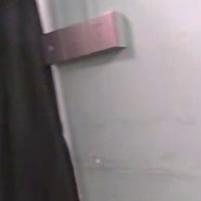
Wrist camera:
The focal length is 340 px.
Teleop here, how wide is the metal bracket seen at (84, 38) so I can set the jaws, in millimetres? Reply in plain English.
The real width of the metal bracket seen at (84, 38) is roughly 91 mm.
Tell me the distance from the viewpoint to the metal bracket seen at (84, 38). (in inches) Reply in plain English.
Measured from the camera, the metal bracket seen at (84, 38) is 35.0 in away.
